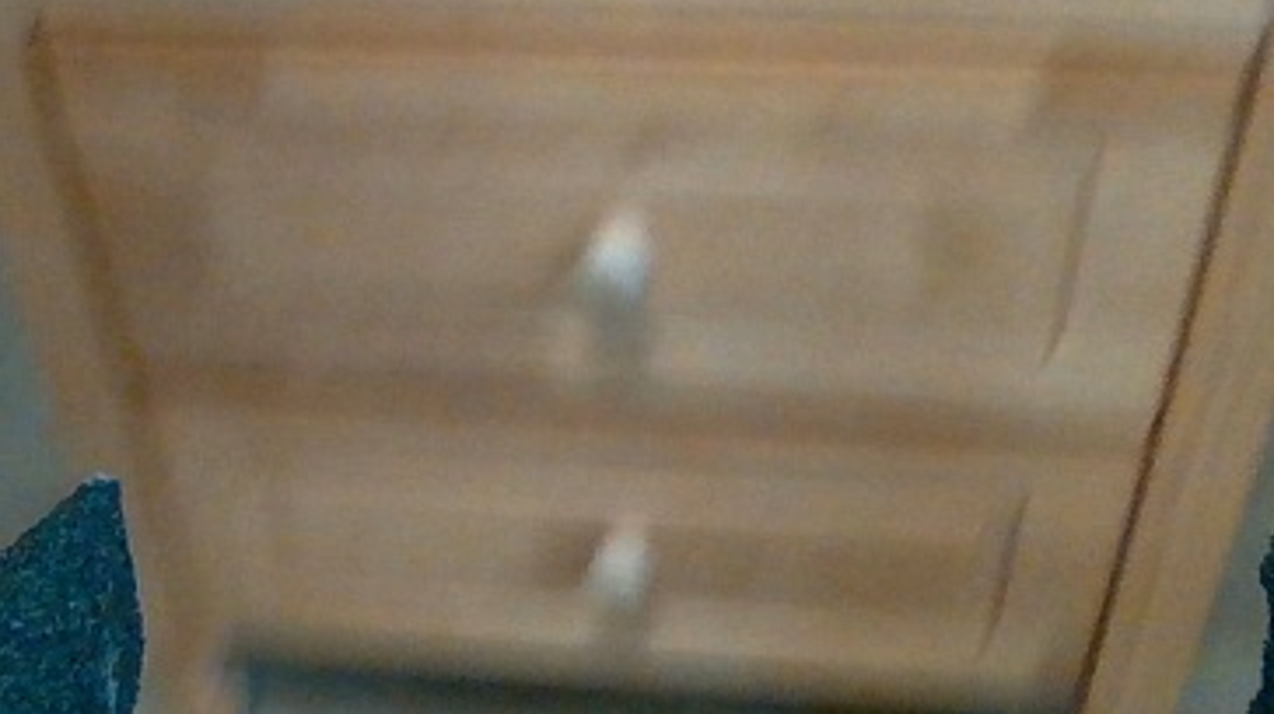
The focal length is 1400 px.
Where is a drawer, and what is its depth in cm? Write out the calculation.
Position in the image: (502, 547)
Endpoints: (204, 527), (1102, 583)
Apparent size = sqrt((1102 - 204)**2 + (583 - 527)**2) = 900 px
Actual size ~ 35.4 cm
Distance = focal length * actual size / apparent size = 1400 * 35.4 / 900 = 55.1 cm
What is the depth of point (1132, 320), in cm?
45.6
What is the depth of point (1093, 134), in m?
0.421
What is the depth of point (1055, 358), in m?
0.469
